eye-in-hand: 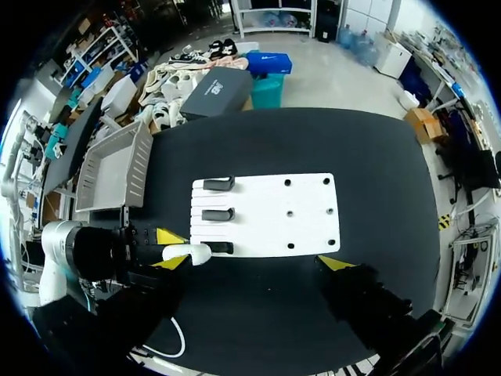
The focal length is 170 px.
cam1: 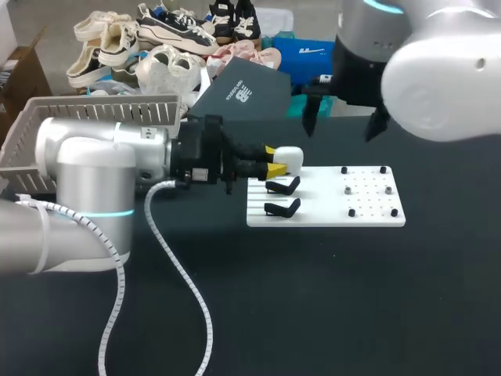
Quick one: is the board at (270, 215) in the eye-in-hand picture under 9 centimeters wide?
no

